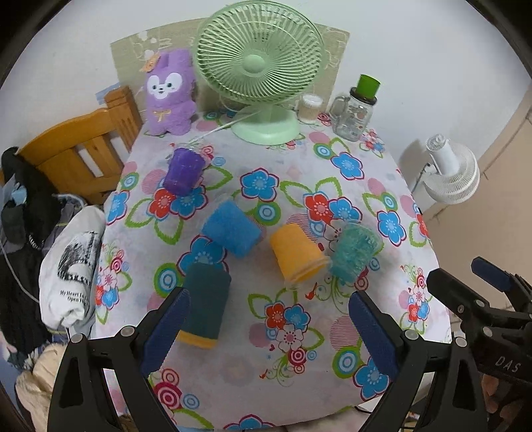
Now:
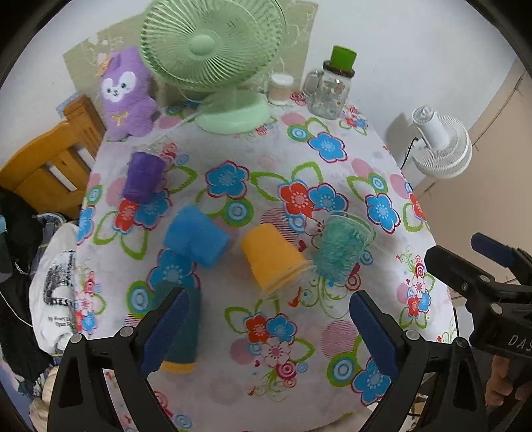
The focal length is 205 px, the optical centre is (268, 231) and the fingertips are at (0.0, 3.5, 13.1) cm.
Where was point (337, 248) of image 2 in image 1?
[351, 249]
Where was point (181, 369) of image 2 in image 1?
[203, 343]
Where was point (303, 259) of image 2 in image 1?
[323, 255]
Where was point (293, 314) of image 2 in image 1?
[308, 306]
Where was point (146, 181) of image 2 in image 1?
[188, 175]
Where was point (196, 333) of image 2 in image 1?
[221, 313]
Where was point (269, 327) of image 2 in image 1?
[286, 315]
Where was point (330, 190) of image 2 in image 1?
[347, 203]
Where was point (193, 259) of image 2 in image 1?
[226, 248]
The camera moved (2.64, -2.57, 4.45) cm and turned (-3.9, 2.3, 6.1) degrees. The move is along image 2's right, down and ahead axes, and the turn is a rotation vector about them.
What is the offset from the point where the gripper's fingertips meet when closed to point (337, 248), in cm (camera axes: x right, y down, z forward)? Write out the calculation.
In image 1: (351, 249)
Lens distortion: small
With the camera's turn undone = (351, 249) rotated by (3.9, -2.3, -6.1) degrees = (342, 227)
Shift in y = 227 - 248 = -21 px
Pixels from centre = 227 - 231 = -4 px
Depth = (focal length * move down - pixels from centre * move ahead) / shift = (205 * (-2.57) - (-4) * 4.45) / (-21) = (-526.85 - (-17.8)) / (-21) = -509.05 / (-21) = 24.2 cm
Right of the camera: about 8.5 cm
Down from the camera: about 2.1 cm
From the fingertips = (right, down, depth) - fingertips = (8.5, 2.1, 24.2) - (0.0, 3.5, 13.1) = (8.5, -1.4, 11.1) cm
Between the fingers? no
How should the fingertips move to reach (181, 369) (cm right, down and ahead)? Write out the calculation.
In image 1: (203, 343)
Lens distortion: too large to triangulate
Estimated depth: about 18.1 cm
Right of the camera: about -10.0 cm
Down from the camera: about 16.0 cm
From the fingertips = (right, down, depth) - fingertips = (-10.0, 16.0, 18.1) - (0.0, 3.5, 13.1) = (-10.0, 12.5, 5.0) cm
Between the fingers? no
